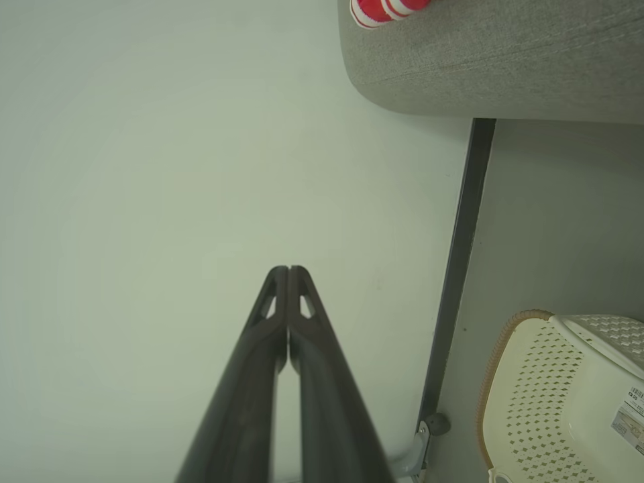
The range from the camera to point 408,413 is 93.3 cm.
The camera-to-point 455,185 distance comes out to 68.6 cm.
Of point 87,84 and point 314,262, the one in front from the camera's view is point 87,84.
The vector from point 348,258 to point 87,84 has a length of 53.0 cm.
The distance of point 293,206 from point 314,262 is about 12.6 cm.
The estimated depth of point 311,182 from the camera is 62.1 cm.
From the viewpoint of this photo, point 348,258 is 69.9 cm away.
